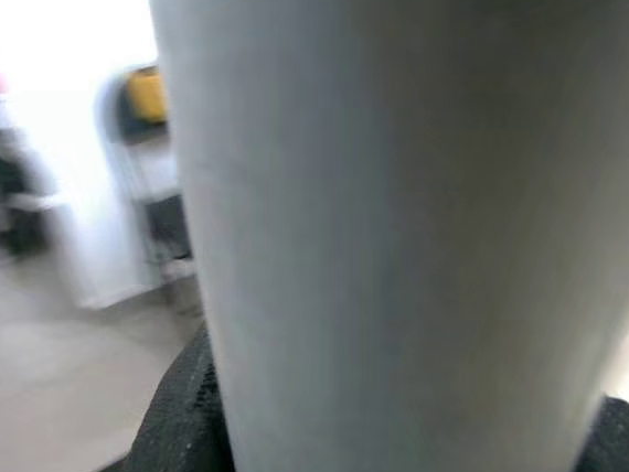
Roughly how far is point 361,159 from point 161,435 in the actual scene? Answer: Approx. 49mm
What's the distance from my viewpoint to point 219,183? Answer: Approx. 50mm
In three-dimensional space, how far apart are point 432,136 and point 455,164? Answer: Approx. 3mm
Could you estimate how far point 455,164 is from the camera? Answer: Approx. 40mm
What's the distance from my viewpoint to point 247,78? Answer: Approx. 42mm
what depth is point 161,435 at Answer: Approx. 63mm
